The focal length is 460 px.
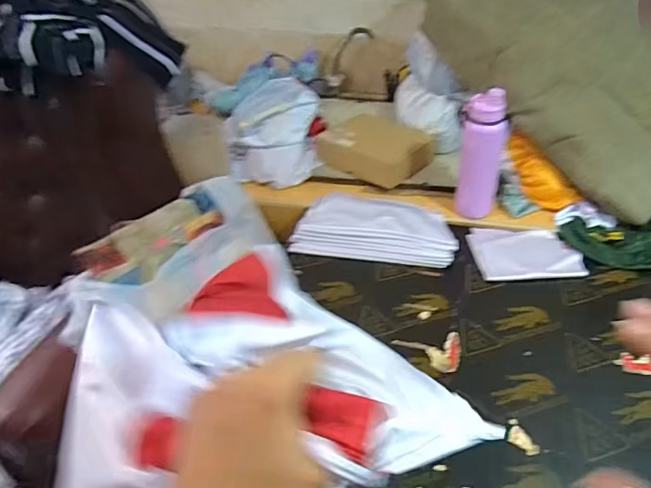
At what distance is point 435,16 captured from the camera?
1.173 metres

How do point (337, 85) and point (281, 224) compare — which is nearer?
point (281, 224)

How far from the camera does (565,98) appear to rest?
0.996 m

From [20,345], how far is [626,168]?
4.811 ft

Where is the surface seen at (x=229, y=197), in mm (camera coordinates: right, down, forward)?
(-209, -101, 1095)

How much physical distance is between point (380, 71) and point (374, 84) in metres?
0.052

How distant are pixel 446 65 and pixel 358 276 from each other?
641 millimetres

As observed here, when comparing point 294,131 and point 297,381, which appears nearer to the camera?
point 297,381

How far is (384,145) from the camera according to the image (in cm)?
120.8

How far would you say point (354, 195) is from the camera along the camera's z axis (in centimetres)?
119.7

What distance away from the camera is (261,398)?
0.295 m

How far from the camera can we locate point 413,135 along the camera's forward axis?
4.056ft

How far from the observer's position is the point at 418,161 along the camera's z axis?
1224mm

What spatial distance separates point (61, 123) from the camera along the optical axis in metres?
0.979

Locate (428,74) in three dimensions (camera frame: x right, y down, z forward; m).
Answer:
(0.293, -0.462, 1.286)

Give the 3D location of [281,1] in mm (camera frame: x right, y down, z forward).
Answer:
(-133, -817, 1675)

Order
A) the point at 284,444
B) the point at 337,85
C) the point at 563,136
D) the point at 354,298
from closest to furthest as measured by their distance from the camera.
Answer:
the point at 284,444
the point at 354,298
the point at 563,136
the point at 337,85

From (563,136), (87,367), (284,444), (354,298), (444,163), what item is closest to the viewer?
(284,444)

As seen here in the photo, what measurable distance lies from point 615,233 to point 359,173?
0.654 meters

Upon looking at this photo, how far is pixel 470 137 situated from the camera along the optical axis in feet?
3.277

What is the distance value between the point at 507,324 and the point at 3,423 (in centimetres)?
94.6

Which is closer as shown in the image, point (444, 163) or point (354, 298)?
point (354, 298)

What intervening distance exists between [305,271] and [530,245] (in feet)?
1.705
